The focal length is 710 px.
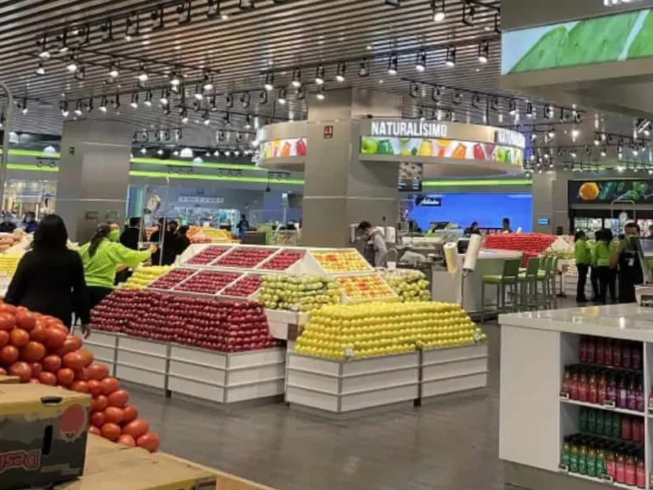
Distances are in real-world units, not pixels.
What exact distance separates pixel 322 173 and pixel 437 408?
7.19 metres

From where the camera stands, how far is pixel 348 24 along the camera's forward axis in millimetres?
9322

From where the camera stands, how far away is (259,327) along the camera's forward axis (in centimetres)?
664

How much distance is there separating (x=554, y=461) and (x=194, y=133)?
19589 mm

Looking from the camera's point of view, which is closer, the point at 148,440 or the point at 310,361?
the point at 148,440

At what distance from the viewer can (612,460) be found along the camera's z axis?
13.0 feet

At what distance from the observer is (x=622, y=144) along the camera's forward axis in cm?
1759

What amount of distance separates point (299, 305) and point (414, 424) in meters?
1.56

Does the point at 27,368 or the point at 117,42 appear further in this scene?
the point at 117,42

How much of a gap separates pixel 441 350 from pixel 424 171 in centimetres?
917

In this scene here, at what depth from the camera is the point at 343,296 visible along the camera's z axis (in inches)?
284

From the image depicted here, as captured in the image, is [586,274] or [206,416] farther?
[586,274]

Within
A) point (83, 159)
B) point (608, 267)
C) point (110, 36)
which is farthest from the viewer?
point (83, 159)

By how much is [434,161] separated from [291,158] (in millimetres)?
2788

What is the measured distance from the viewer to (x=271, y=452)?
499 centimetres

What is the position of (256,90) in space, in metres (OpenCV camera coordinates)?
(-1.38, -3.09, 14.37)

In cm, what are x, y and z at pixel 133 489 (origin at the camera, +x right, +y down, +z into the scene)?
(-47, 60, 179)

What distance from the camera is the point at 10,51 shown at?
1210 centimetres

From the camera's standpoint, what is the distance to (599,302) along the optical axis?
47.7 ft

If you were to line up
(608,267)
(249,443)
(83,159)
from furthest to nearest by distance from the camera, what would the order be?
(83,159), (608,267), (249,443)

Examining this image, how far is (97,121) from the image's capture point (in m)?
17.9

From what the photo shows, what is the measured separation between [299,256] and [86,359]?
4.80m

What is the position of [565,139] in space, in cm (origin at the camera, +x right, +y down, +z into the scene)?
(622, -276, 1822)
